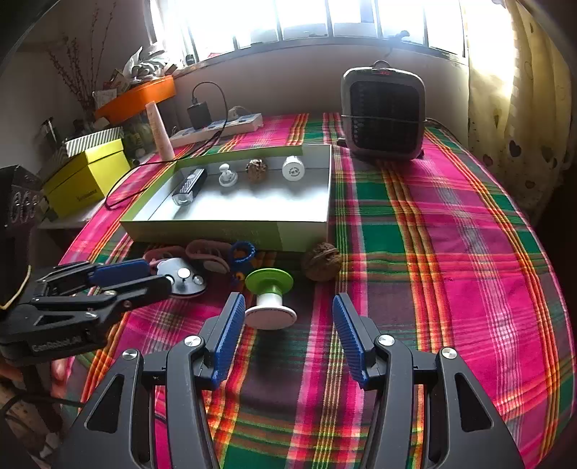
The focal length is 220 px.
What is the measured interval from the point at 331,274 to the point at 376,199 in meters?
0.117

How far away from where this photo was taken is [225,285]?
0.579 feet

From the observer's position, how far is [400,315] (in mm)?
136

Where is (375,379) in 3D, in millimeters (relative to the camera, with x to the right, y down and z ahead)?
(31, 48, 62)

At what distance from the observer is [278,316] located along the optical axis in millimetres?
130

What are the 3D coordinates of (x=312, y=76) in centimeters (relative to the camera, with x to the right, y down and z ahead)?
(7.0, -45.5, 48.4)

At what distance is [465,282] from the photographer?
13.8 centimetres

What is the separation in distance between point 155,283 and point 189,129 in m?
0.531

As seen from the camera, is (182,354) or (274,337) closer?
(182,354)

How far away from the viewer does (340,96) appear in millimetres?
508

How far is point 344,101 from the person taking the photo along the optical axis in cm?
24.8

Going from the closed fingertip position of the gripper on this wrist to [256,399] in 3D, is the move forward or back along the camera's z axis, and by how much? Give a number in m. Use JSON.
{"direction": "back", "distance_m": 0.018}

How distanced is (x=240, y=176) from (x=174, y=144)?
34.4cm

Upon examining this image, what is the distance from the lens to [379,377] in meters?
0.062

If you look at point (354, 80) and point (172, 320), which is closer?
point (172, 320)

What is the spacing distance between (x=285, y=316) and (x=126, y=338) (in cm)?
15.0

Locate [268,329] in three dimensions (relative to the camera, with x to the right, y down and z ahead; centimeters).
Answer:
(-1.2, 6.1, 14.5)

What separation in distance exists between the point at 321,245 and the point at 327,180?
122mm

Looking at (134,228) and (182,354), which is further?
(134,228)

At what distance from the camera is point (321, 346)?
13.2cm

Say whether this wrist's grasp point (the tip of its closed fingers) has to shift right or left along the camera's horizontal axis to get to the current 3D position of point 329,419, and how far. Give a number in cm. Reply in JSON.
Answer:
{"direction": "right", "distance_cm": 2.4}

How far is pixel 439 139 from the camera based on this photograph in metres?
0.342

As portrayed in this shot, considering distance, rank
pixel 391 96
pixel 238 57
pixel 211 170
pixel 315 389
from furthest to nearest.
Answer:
pixel 238 57 → pixel 211 170 → pixel 391 96 → pixel 315 389

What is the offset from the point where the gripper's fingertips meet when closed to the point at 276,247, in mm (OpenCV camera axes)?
(-10, -32, 56)

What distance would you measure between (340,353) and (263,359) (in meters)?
0.051

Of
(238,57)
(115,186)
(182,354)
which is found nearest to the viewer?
(182,354)

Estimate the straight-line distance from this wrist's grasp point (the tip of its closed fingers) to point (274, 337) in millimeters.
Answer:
32
